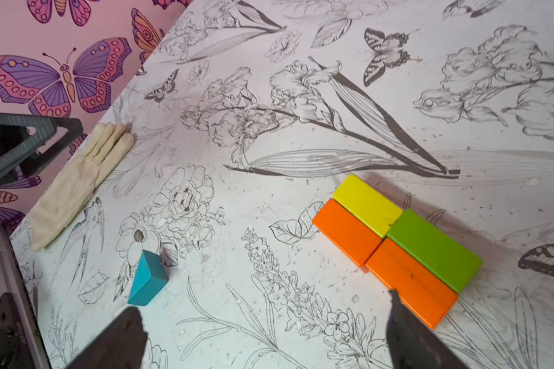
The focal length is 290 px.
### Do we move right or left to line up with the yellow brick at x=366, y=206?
I'm going with right.

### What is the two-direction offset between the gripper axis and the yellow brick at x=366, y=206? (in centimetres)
Move 9.2 cm to the right and 6.9 cm down.

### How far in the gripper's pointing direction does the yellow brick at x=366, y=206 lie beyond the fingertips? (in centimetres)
Something like 15.8 cm.

